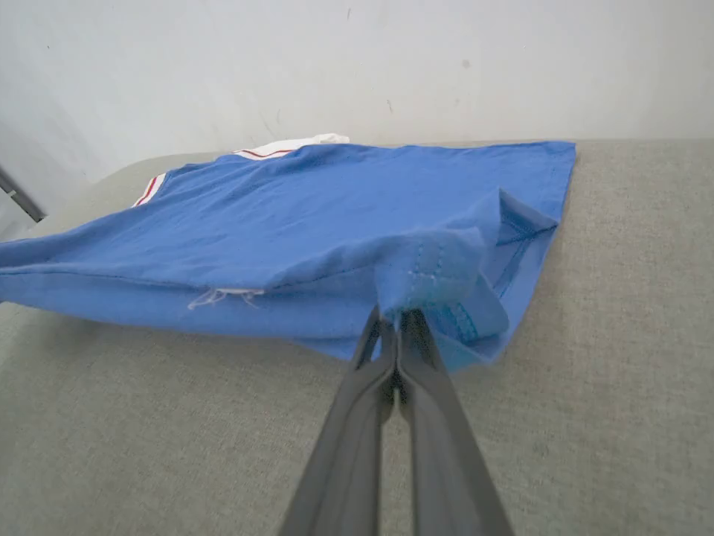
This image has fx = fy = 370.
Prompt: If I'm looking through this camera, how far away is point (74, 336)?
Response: about 12.5 inches

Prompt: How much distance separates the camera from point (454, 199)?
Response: about 11.6 inches

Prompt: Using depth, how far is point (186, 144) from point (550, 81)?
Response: about 29.5 inches

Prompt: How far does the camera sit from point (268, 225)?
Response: about 13.1 inches

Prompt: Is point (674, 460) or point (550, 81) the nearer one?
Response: point (674, 460)

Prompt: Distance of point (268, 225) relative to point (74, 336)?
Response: about 7.1 inches

